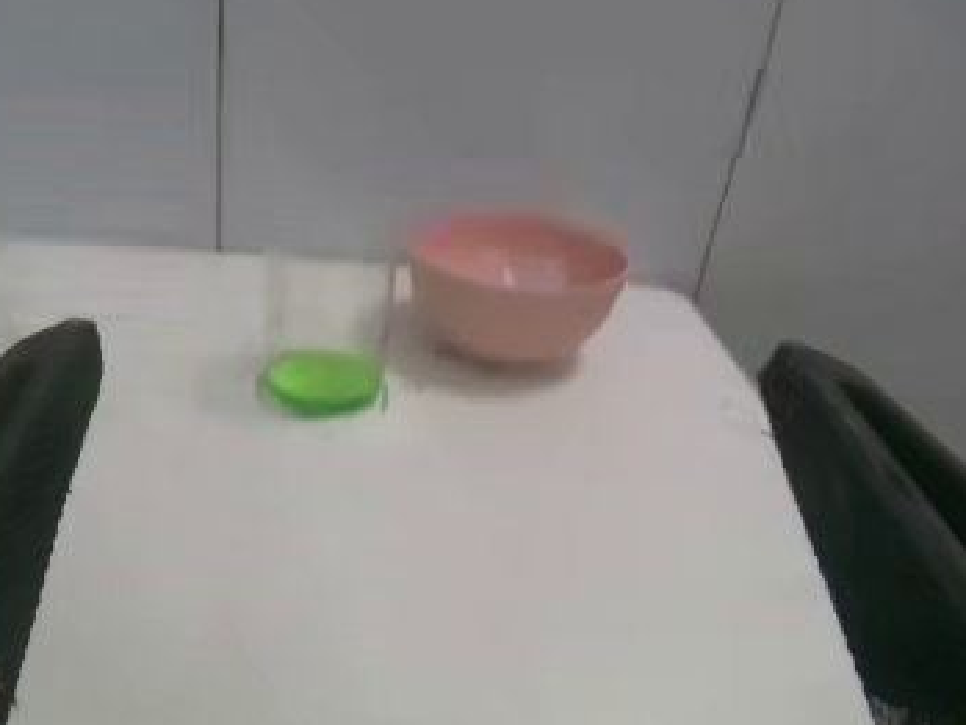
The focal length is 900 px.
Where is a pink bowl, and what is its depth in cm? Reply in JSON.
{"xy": [524, 253], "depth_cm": 66.1}
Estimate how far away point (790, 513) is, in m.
0.484
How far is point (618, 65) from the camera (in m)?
0.668
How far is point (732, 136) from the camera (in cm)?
69.4
